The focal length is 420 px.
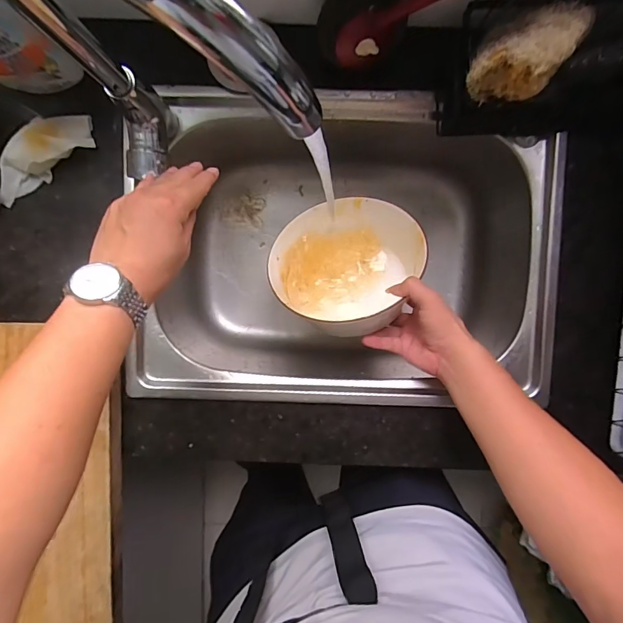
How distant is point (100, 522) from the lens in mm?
508

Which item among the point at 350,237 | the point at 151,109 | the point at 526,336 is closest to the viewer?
the point at 151,109

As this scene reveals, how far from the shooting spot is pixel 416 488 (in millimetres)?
561

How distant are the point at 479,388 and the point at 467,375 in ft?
0.057

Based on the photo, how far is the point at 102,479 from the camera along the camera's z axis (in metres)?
0.505

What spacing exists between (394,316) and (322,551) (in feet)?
0.981

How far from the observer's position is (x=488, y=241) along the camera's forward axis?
0.636m

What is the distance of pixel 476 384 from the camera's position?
43.2 cm

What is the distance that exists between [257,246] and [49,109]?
13.27 inches

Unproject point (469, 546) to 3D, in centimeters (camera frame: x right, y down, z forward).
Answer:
(17.5, 25.9, 46.2)

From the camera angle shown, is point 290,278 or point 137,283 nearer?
point 137,283

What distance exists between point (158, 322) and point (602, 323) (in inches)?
21.53

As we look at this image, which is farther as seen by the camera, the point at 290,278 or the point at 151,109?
the point at 290,278

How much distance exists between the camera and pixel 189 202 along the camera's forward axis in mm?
374

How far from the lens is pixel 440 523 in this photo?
48.3 cm

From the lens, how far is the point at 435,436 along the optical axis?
531mm

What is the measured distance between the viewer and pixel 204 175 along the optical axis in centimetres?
41.0

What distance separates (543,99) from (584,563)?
1.455 ft

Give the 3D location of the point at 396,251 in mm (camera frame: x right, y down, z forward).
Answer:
(118, -84, 581)

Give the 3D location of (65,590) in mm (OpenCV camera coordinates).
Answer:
(-302, 343, 516)

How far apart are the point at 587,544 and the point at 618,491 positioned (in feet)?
0.193

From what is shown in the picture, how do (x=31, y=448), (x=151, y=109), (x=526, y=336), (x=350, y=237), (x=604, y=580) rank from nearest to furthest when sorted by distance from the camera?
(x=31, y=448) < (x=604, y=580) < (x=151, y=109) < (x=526, y=336) < (x=350, y=237)

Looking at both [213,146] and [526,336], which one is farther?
[213,146]
